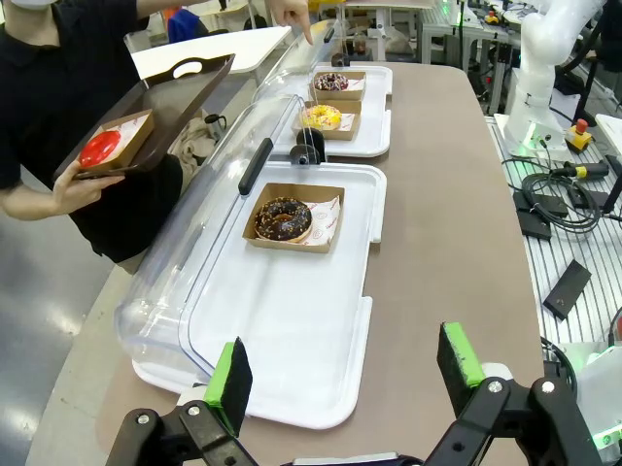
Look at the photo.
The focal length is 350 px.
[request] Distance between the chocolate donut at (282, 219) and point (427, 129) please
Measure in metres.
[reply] 0.424 metres.
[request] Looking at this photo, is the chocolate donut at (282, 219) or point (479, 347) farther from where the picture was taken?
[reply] The chocolate donut at (282, 219).
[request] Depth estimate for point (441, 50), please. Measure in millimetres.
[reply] 2891 millimetres.
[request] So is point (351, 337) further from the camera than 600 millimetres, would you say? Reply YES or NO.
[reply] NO.
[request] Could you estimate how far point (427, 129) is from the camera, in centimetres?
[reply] 74.8 centimetres.
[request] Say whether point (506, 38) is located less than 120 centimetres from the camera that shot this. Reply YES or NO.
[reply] NO.
